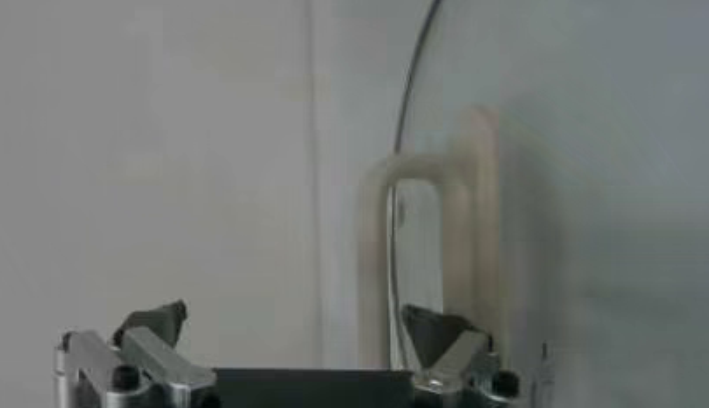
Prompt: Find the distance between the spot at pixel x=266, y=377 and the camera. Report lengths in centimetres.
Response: About 16.7 cm

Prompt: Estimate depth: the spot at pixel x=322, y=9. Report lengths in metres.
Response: About 0.498 m

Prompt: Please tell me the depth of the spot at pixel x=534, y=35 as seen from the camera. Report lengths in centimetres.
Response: About 22.5 cm

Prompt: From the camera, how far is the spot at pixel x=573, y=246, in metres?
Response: About 0.213 m

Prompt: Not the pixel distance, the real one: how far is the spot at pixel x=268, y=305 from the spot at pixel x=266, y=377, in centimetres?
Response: About 38.1 cm

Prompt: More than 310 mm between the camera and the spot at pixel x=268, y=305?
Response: Yes

